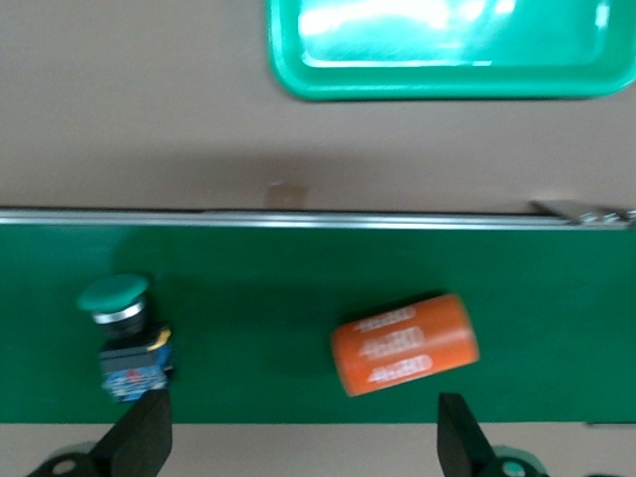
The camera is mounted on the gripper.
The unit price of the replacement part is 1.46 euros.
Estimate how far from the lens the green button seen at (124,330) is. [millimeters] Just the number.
291

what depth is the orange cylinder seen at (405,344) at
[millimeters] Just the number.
278

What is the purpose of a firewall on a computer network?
A firewall monitors network traffic and blocks connections that are not permitted by its security rules.

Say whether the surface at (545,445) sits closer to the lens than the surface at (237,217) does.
no

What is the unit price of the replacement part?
The unit price of the replacement part is 1.46 euros.

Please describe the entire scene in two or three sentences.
A green strip with a metallic edge runs across the view, carrying a push button component on the left and an orange cylinder with pale lettering on the right. Beyond the strip is a greyish-beige surface with part of a glossy green tray. Two dark gripper fingers are visible at the bottom of the picture.

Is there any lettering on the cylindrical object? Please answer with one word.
Yes

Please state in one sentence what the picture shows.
The picture shows a push button component and a cylindrical object with pale lettering lying on a green strip, with part of a shiny tray on the surface beyond and dark gripper fingers at the bottom edge.

